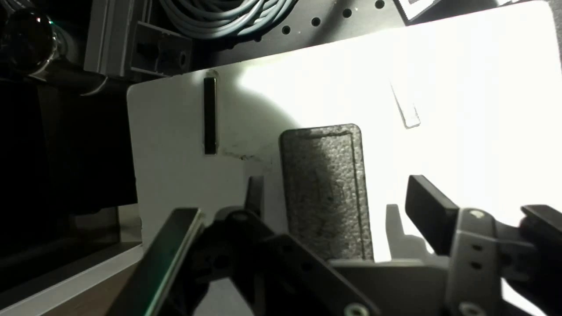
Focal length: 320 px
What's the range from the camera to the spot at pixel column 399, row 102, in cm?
21.4

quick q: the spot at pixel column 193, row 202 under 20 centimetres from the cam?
no

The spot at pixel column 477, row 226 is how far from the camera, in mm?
111

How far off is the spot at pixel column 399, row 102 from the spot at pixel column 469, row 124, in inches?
1.8

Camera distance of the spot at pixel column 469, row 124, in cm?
20.5

